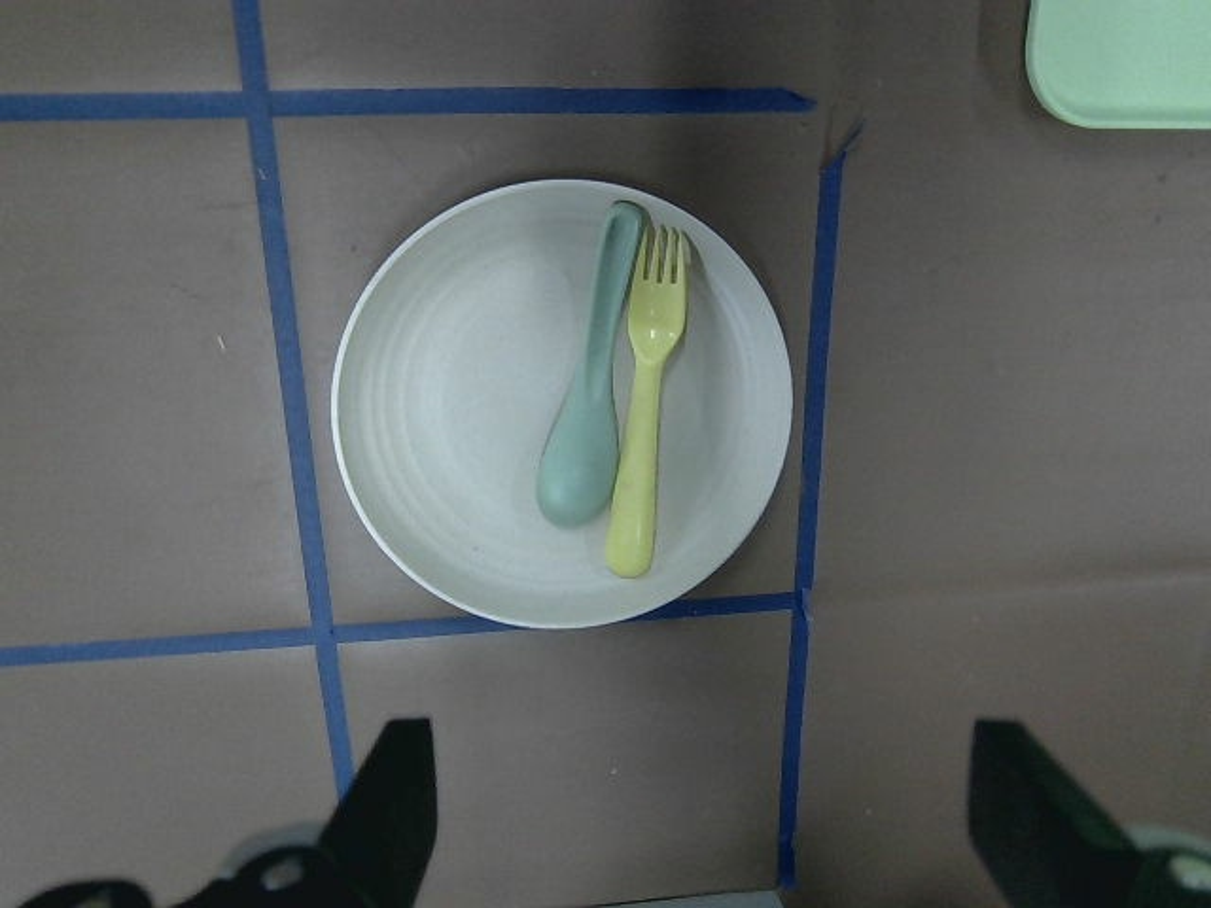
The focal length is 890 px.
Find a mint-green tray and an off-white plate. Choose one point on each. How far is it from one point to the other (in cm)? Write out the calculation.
Mint-green tray: at (1111, 65), depth ≈ 38.9 cm
Off-white plate: at (464, 331), depth ≈ 39.0 cm
Gap across the image ≈ 30.9 cm
Depth gap = 39.0 − 38.9 = 0.1 cm
Straight-line distance = √(gap across the image² + depth gap²) = √(30.9² + 0.1²) = 30.9 cm
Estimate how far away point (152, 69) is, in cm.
33.9
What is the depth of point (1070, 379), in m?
0.440
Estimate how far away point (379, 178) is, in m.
0.365
